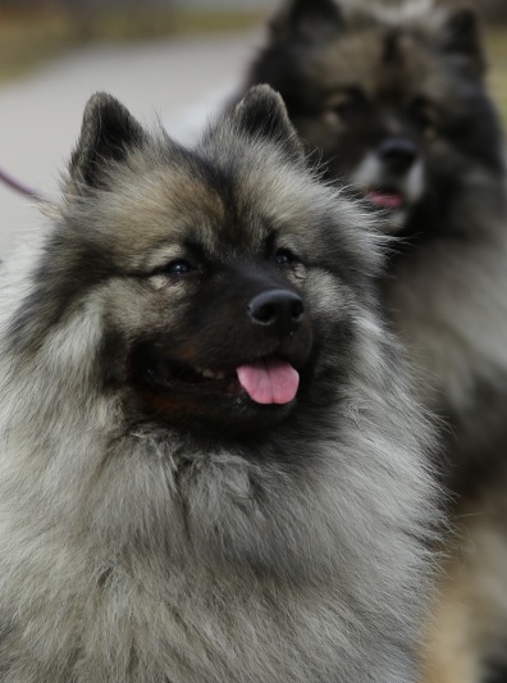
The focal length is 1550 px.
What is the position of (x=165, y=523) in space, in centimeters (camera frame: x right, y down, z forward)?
(-15, 32, 271)

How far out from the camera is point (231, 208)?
2.85 m

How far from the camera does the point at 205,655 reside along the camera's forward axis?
8.71 feet

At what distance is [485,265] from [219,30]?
893 inches

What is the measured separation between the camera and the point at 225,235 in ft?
9.30

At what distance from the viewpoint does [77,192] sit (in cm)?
287

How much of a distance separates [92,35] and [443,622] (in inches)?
860

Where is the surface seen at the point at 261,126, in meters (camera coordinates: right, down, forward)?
(0.02, -0.43, 3.13)

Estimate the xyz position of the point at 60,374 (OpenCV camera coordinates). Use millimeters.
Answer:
(-334, 58, 2683)

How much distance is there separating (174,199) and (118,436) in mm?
453

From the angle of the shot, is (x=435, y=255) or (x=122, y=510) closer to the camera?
(x=122, y=510)

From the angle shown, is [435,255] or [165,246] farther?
[435,255]

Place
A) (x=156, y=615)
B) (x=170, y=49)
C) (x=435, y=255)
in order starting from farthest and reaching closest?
(x=170, y=49), (x=435, y=255), (x=156, y=615)

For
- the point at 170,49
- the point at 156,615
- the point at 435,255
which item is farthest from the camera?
the point at 170,49

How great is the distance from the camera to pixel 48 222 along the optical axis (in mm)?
2891

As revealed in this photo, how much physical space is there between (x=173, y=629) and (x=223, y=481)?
0.92 ft

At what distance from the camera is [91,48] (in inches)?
969

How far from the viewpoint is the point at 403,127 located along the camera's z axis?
473 cm

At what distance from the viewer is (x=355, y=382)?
2.87m

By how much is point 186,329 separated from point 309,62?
7.80 feet

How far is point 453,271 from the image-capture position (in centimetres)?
476

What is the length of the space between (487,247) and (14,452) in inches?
97.2

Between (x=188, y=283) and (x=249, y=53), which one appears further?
(x=249, y=53)
